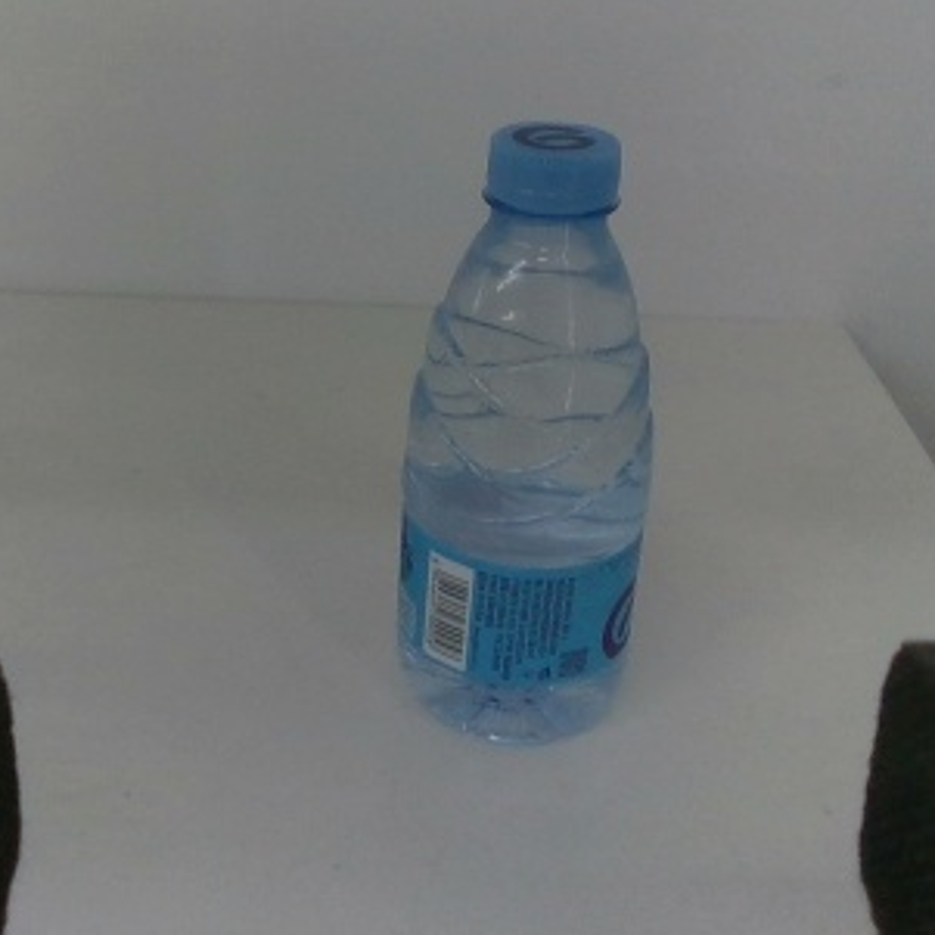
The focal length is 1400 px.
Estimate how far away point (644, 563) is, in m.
0.464
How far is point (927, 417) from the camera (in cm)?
65.6
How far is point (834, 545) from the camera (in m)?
0.478
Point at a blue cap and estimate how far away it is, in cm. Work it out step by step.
Pixel: (551, 159)
Opposite edges: (488, 165), (618, 175)
Span in pixels = sqrt((618 - 488)^2 + (175 - 165)^2) = 130 px
Physical span: about 3.1 cm
Distance from the camera = focal length * physical span / span in pixels = 1400 * 3.1 / 130 = 33.4 cm
